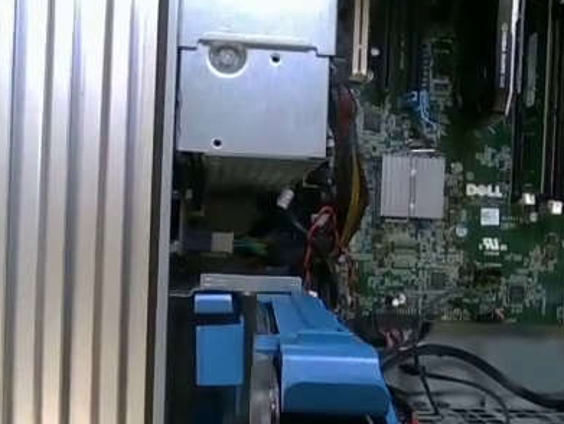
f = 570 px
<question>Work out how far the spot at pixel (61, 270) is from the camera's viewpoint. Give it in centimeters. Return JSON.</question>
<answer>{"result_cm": 38.8}</answer>
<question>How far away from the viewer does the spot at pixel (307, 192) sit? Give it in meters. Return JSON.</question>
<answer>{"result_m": 0.384}</answer>
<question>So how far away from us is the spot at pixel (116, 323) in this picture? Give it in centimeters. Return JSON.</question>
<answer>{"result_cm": 39.1}</answer>
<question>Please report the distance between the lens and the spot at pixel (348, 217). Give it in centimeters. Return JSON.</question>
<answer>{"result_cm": 33.0}</answer>
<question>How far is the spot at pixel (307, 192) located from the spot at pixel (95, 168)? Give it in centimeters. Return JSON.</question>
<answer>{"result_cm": 14.8}</answer>
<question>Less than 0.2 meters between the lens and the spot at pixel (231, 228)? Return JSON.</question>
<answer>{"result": false}</answer>
